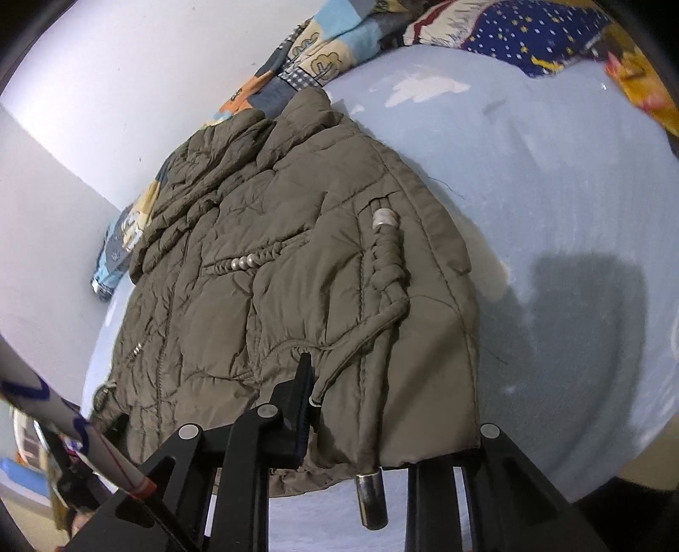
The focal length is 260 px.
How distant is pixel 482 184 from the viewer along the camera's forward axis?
0.484 ft

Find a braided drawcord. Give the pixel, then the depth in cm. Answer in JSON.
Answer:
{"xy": [386, 263], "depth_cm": 10.4}

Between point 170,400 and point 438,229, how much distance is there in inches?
8.96

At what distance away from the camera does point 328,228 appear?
0.153 m

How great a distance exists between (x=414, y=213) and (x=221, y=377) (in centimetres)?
15.0

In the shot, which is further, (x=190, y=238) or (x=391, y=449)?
(x=190, y=238)

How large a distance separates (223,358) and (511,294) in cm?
17.2

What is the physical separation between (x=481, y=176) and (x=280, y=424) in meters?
0.189

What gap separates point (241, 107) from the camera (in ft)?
1.868

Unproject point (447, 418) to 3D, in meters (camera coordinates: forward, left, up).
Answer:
(0.061, -0.030, -0.034)

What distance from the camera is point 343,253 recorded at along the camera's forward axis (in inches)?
5.19

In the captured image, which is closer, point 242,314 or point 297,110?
point 242,314

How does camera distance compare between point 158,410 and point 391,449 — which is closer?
point 391,449

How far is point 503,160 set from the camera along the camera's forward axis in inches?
5.76

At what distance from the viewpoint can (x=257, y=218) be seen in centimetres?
22.1

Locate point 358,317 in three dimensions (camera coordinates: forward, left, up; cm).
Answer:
(10.2, -0.9, -1.0)

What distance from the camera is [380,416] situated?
0.224 feet

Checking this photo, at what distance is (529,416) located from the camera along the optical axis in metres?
0.080
